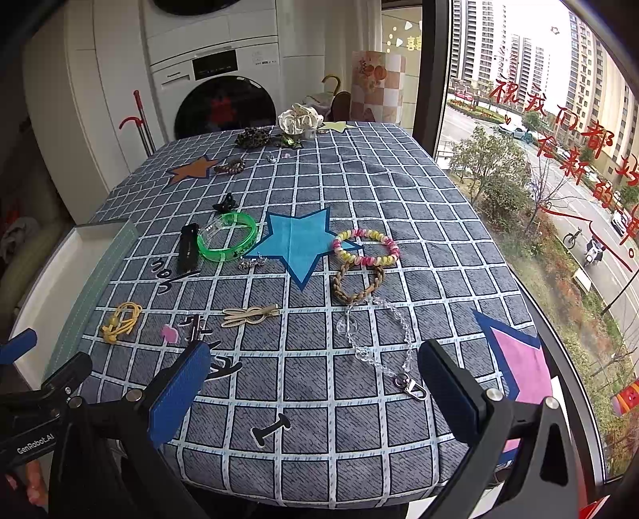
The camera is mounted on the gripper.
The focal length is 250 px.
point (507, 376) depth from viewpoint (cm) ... 16.0
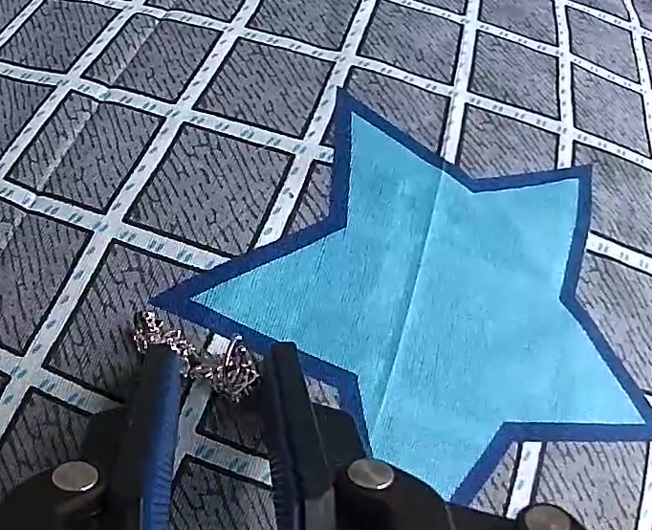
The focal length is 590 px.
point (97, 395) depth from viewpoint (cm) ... 12.2
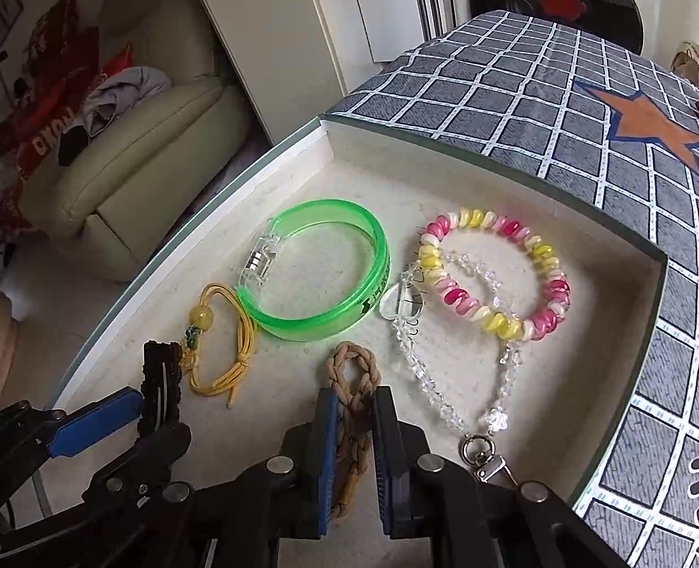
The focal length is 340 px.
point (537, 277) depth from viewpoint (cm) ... 13.7
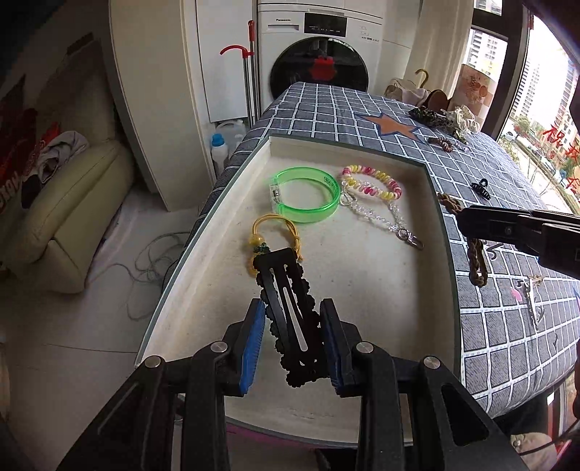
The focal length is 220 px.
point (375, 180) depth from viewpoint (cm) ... 25.7
